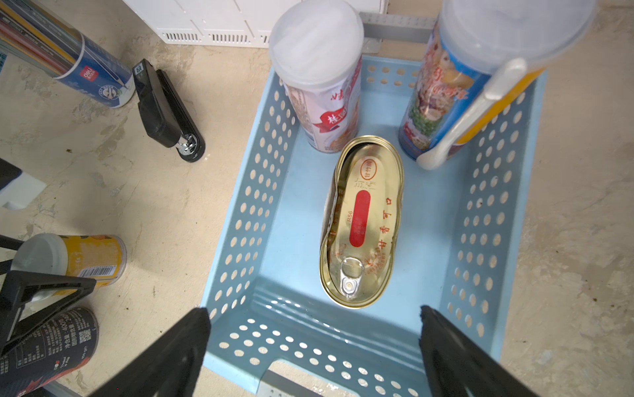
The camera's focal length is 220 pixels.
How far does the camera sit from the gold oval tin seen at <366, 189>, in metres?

around 0.216 metres

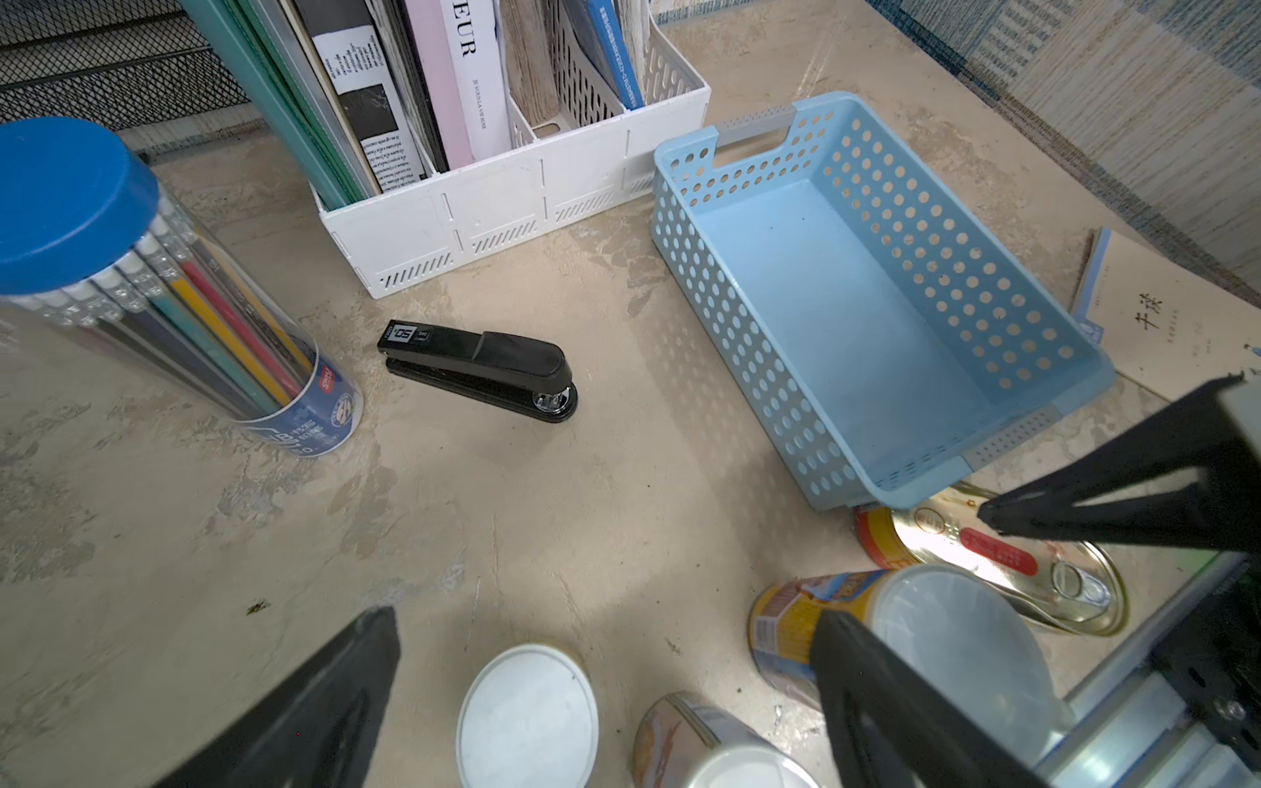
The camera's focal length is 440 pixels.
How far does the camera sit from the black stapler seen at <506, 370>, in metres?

around 0.298 metres

